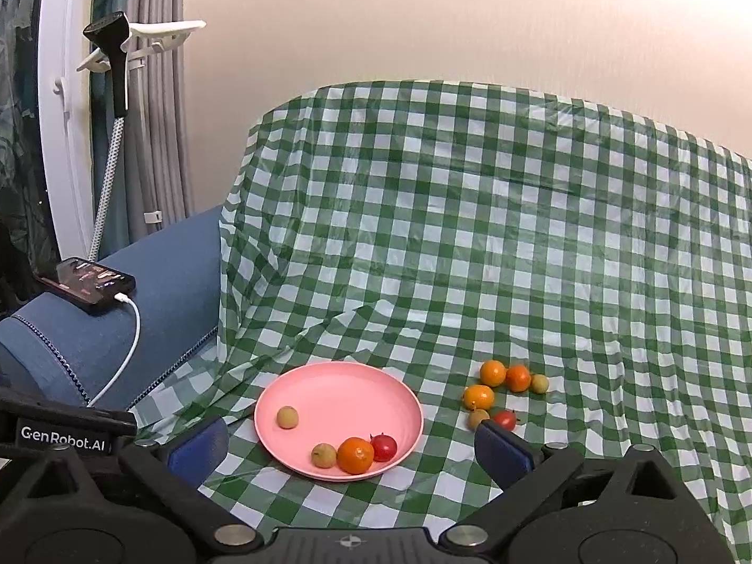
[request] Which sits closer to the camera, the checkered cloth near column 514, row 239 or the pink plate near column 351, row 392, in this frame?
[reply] The pink plate
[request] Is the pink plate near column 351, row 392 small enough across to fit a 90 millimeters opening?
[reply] No
